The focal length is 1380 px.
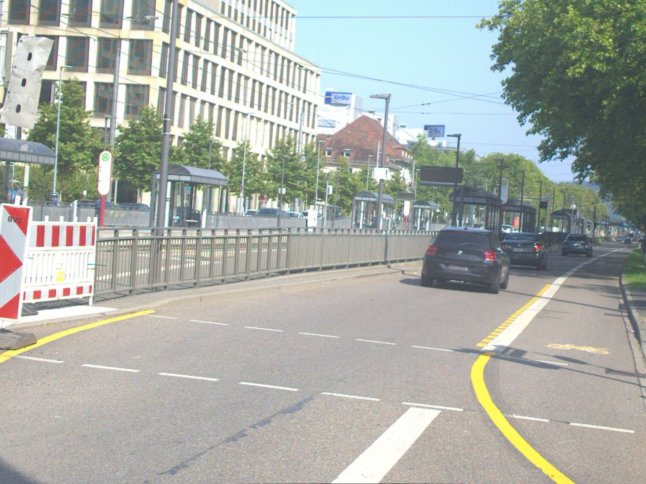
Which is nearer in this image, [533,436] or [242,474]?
[242,474]

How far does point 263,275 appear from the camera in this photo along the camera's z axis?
22988mm

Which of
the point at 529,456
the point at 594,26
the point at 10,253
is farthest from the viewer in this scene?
the point at 594,26

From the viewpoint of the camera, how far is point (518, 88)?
171 feet

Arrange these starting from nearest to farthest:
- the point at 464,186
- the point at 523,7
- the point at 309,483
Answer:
1. the point at 309,483
2. the point at 523,7
3. the point at 464,186

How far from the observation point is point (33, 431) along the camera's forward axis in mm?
7921

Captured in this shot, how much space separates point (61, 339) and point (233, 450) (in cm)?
482

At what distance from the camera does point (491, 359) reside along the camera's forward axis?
14.0 metres

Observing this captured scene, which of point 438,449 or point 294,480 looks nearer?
point 294,480

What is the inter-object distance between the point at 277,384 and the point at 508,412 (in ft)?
5.76

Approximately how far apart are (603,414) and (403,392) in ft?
5.07

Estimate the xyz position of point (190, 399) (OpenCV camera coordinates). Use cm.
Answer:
(-92, 109, 963)

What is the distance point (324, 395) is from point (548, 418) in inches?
65.4

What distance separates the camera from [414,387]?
11.1m

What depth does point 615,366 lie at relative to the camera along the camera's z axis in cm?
1454

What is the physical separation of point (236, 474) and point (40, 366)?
12.6ft

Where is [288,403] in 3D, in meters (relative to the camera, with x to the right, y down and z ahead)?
(-0.24, 1.13, 9.78)

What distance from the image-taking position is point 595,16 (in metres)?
39.8

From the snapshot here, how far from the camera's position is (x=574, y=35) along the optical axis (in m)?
42.1

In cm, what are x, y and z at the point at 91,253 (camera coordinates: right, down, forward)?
(-285, 14, 1709)

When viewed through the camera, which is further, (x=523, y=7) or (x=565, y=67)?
(x=523, y=7)

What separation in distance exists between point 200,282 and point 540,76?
2613 cm

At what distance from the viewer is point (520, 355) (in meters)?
14.8
